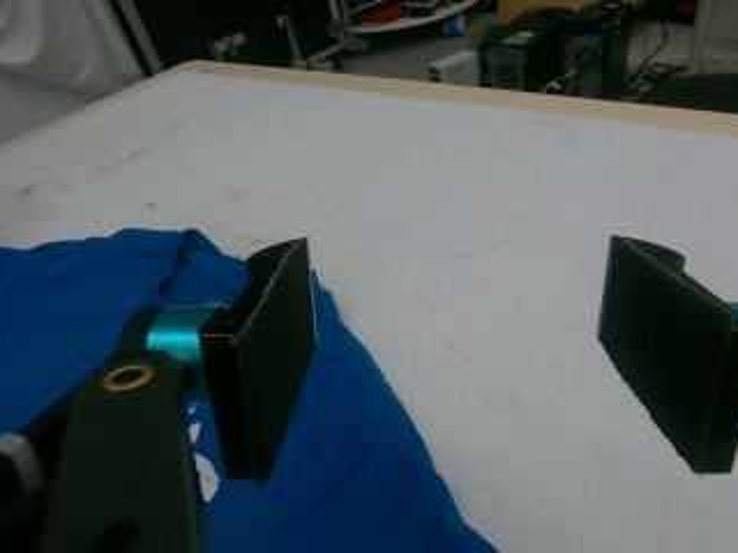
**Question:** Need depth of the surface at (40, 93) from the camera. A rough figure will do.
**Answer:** Estimated at 1.82 metres.

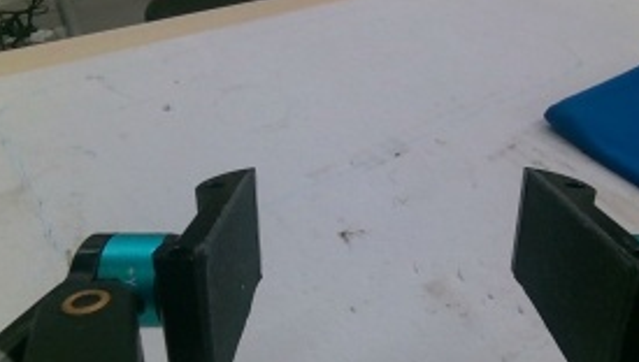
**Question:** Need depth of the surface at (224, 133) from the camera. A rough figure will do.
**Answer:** Estimated at 0.31 metres.

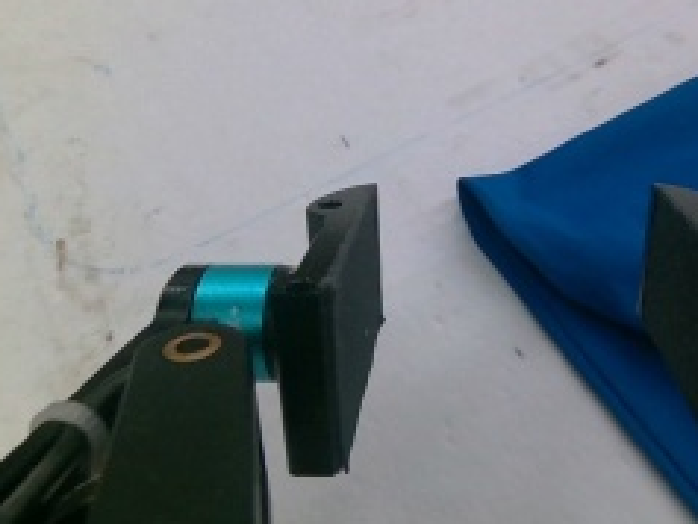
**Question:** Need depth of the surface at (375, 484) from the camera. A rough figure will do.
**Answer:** Estimated at 0.15 metres.

